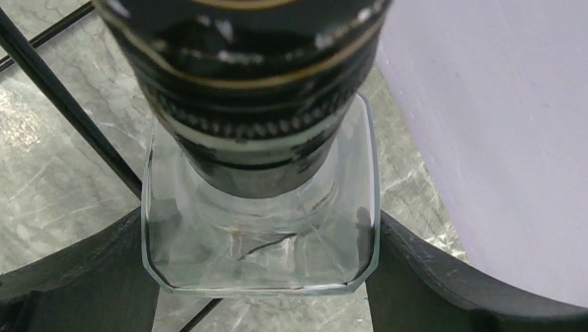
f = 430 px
**Find the distance between point 300,55 and the camera. Tell me briefly.**
Point 300,55 sits about 5.1 cm away.

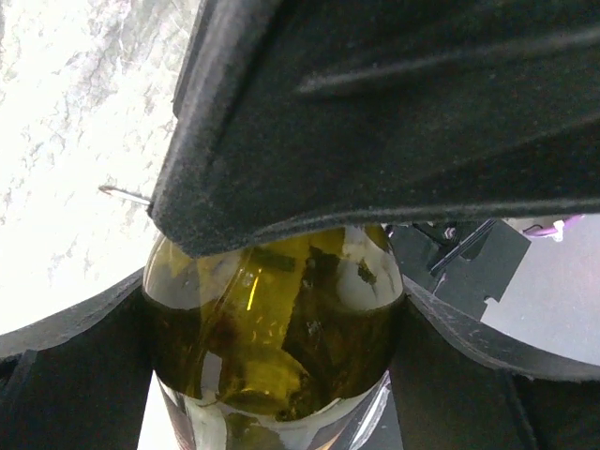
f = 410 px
**Find the distance between point 154,30 and the camera. Tell me briefly.**
Point 154,30 sits about 33.1 cm away.

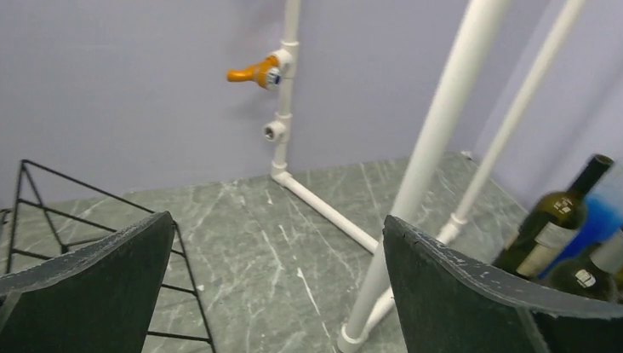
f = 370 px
**Find the distance between point 578,283 and the camera. Tell me briefly.**
Point 578,283 sits about 49.6 cm away.

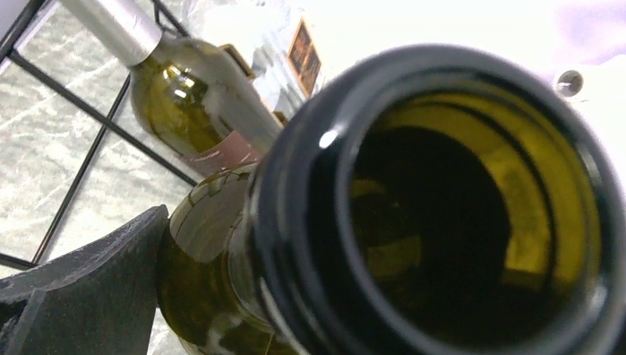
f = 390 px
**Find the distance between point 180,63 and the camera. Tell me briefly.**
Point 180,63 sits about 22.2 cm away.

